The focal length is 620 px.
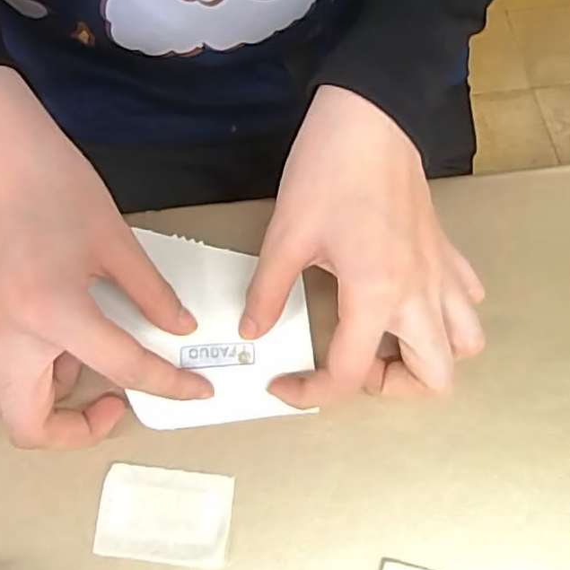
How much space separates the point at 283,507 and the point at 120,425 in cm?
7.9

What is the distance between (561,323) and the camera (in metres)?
0.293

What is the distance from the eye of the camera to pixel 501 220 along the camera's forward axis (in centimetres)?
31.3

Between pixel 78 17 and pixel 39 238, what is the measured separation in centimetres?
15.2

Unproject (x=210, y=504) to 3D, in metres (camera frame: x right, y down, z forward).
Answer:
(-0.032, 0.092, 0.265)

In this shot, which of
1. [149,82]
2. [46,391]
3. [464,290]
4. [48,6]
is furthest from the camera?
[149,82]

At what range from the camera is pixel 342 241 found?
0.245m

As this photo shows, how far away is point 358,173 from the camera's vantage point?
0.803 ft

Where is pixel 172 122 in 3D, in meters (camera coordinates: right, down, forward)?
(-0.070, -0.102, 0.385)

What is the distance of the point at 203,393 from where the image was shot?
27.4 cm

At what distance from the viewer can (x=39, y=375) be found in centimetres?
24.6

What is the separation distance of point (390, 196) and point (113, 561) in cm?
18.7

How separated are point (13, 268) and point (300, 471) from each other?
14.4 centimetres

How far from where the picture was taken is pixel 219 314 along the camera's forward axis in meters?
0.296

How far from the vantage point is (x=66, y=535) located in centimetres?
26.3

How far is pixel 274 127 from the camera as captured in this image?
1.238 ft

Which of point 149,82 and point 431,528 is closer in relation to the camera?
point 431,528

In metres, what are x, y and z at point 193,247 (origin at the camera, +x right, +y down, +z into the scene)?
(-0.045, -0.019, 0.306)

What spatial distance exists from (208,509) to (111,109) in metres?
0.243

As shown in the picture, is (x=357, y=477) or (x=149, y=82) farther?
(x=149, y=82)

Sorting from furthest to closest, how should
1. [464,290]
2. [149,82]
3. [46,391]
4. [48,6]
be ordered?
1. [149,82]
2. [48,6]
3. [464,290]
4. [46,391]

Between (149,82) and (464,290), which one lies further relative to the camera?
(149,82)

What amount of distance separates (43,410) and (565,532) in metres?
0.216
